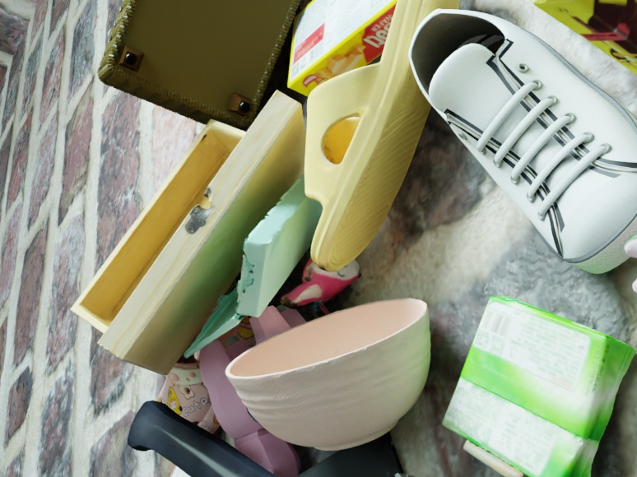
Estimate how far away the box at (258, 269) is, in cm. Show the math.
Edge pixels: (303, 191), (184, 356)
Actual size ≈ 17.6 cm
Size in pixels = √((303 − 184)² + (356 − 191)²) = 203 px
Focal length ≈ 760 px
Distance from the camera = focal length × actual size ÷ size in pixels = 760 × 17.6 ÷ 203 = 65.9 cm
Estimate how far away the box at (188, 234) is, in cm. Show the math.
Edge pixels: (299, 101), (114, 356)
Actual size ≈ 29.4 cm
Size in pixels = √((299 − 114)² + (356 − 101)²) = 315 px
Distance from the camera = focal length × actual size ÷ size in pixels = 760 × 29.4 ÷ 315 = 70.9 cm
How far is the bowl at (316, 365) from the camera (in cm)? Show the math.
Edge pixels: (237, 395), (430, 320)
Actual size ≈ 14.9 cm
Size in pixels = √((430 − 237)² + (395 − 320)²) = 207 px
Distance from the camera = focal length × actual size ÷ size in pixels = 760 × 14.9 ÷ 207 = 54.7 cm
